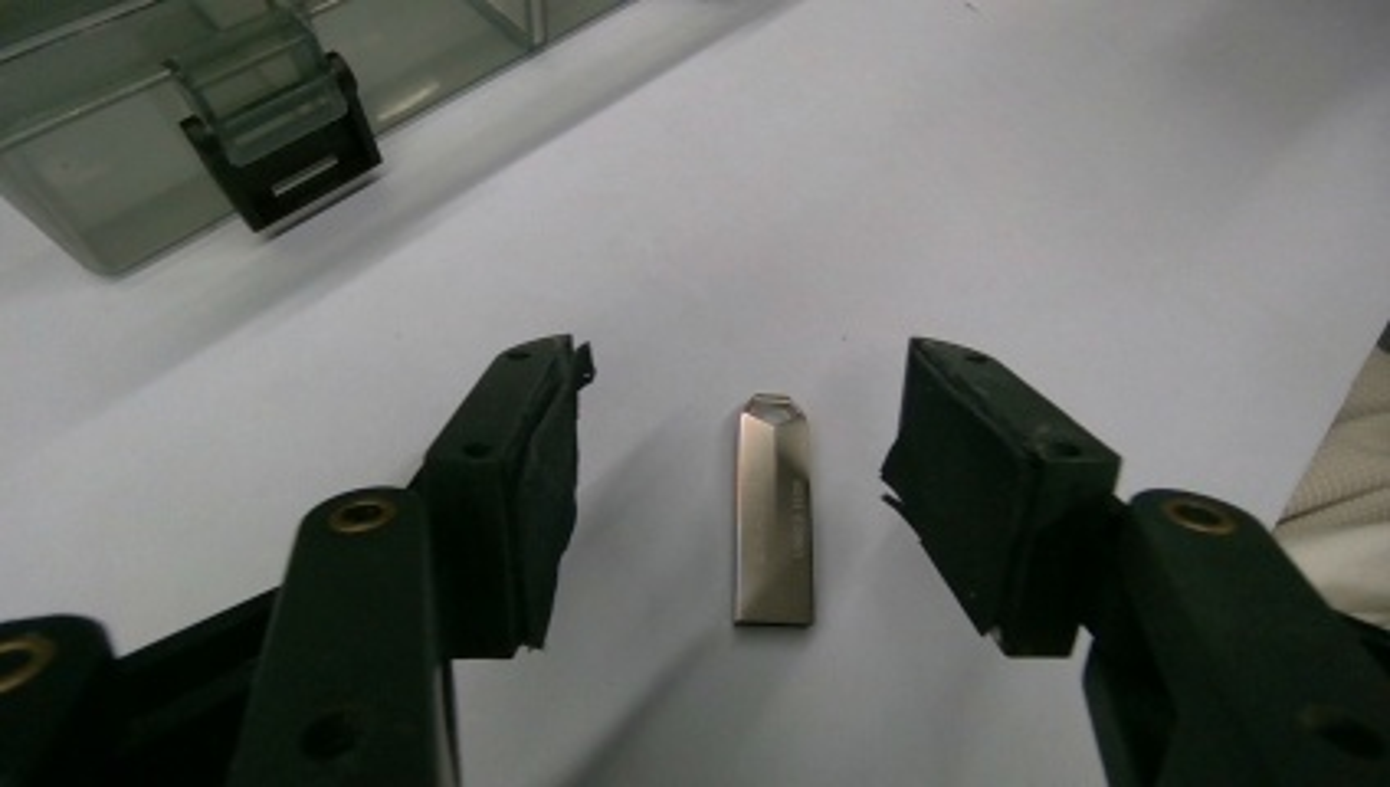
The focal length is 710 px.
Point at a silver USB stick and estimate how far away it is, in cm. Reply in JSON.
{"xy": [775, 509], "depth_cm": 11.9}
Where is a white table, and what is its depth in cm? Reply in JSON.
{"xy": [1017, 198], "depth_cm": 15.9}
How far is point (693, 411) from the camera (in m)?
0.127
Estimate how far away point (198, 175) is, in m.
0.120
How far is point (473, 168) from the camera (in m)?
0.144
